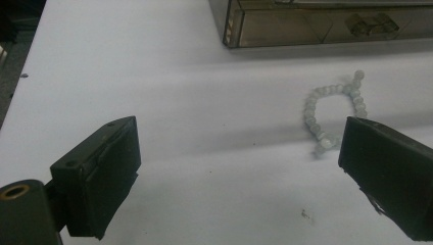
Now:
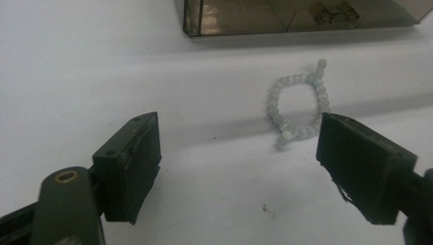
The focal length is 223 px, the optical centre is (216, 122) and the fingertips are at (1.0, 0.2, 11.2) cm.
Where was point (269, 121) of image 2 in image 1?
[306, 130]
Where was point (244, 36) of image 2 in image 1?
[279, 47]
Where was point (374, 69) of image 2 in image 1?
[415, 81]
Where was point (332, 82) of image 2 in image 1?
[370, 93]
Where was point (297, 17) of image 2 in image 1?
[333, 29]
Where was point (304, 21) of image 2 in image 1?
[341, 33]
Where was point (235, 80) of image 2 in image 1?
[272, 89]
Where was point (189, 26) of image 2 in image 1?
[229, 38]
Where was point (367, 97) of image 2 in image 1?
[407, 109]
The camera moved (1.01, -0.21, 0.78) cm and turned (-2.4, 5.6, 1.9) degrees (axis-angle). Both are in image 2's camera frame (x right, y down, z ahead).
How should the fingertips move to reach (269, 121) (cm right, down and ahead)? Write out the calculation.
Match in image 1: (306, 130)
Lens distortion: small
With the camera's turn undone = (306, 130) rotated by (2.4, -5.6, -1.9) degrees = (282, 118)
Shift in x = 282 - 269 = 13 px
Pixels from centre = 282 - 216 = 66 px
Depth = (focal length * move right - pixels from centre * move ahead) / shift = (223 * 1.01 - 66 * 0.78) / 13 = (225.23 - 51.48) / 13 = 173.75 / 13 = 13.4 cm
Right of the camera = (x - centre x) * depth / focal length = (269 - 216) * 13.4 / 223 = 3.2 cm
Down from the camera = (y - centre y) * depth / focal length = (121 - 122) * 13.4 / 223 = -0.1 cm
Offset = (right, down, depth) - fingertips = (3.2, -0.1, 13.4) - (1.0, 0.2, 11.2) = (2.2, -0.3, 2.2) cm
If I closed now, would that point be between the fingertips? no
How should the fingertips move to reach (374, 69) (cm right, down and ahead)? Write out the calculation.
Match in image 1: (415, 81)
Lens distortion: small
With the camera's turn undone = (415, 81) rotated by (2.4, -5.6, -1.9) degrees = (379, 69)
Shift in x = 379 - 374 = 5 px, too small to triangulate
Depth ≈ 17.4 cm
Right of the camera ≈ 12.5 cm
Down from the camera ≈ -4.2 cm
Offset = (right, down, depth) - fingertips = (12.5, -4.2, 17.4) - (1.0, 0.2, 11.2) = (11.5, -4.4, 6.2) cm
If I closed now, would that point be between the fingertips? no
